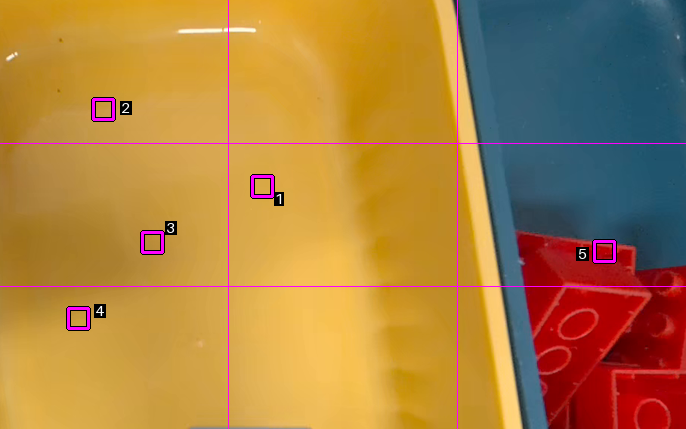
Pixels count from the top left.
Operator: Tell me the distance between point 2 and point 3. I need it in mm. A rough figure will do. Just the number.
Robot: 48
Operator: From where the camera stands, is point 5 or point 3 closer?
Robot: point 3
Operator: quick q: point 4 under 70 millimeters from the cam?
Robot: no
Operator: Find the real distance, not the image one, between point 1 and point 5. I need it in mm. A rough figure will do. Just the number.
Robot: 134
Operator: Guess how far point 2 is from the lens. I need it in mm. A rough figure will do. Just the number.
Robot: 181
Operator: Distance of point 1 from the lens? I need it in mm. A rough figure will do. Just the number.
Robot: 197
